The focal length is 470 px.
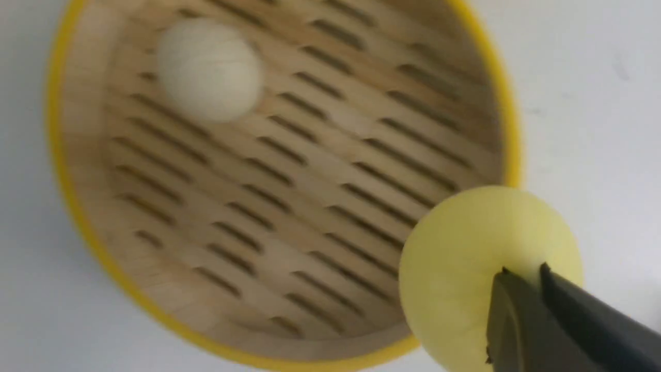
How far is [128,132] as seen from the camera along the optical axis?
0.263 m

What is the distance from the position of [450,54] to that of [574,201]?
4.06 inches

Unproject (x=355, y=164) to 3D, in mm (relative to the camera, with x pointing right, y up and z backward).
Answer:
(8, 16, -244)

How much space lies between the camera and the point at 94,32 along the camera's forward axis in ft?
0.793

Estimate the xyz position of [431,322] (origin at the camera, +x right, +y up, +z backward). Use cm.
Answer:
(2.3, -3.3, -12.1)

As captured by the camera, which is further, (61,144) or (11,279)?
(11,279)

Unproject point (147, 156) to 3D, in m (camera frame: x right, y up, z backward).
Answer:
(-0.107, 0.021, -0.262)

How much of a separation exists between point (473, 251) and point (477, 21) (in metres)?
0.138

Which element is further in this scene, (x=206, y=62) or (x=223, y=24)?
(x=223, y=24)

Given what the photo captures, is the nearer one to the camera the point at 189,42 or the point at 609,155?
the point at 189,42

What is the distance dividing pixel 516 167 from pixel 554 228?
8.0 cm

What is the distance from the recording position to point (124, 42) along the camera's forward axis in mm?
259

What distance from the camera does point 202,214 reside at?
257 mm

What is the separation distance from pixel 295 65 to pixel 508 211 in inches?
6.43

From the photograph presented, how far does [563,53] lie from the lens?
25.5 cm

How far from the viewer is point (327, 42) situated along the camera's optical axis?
0.246m

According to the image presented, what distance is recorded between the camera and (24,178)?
0.309 meters

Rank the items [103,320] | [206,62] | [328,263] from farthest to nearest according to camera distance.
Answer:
[103,320], [328,263], [206,62]

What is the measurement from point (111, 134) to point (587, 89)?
261 millimetres

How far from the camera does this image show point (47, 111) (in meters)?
0.234

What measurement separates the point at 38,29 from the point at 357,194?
24.1 cm

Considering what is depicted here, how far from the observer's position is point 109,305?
0.978 feet

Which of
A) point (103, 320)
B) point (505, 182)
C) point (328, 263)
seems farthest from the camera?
point (103, 320)
